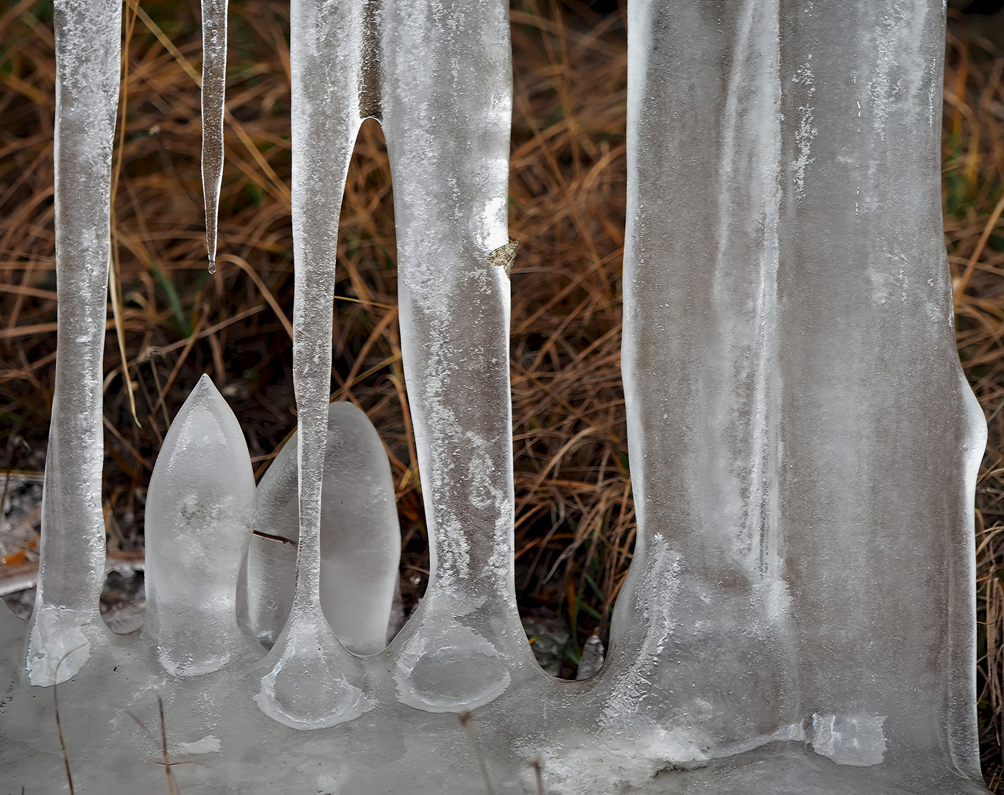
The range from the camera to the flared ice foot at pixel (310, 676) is four hundred ninety-two millimetres.
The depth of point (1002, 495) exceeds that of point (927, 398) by one hundred fifty-two millimetres.
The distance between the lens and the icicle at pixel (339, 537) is five hundred forty-two millimetres.
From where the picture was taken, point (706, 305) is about four hundred ninety-three millimetres away.
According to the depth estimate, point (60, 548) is five hundred sixteen millimetres from the camera.
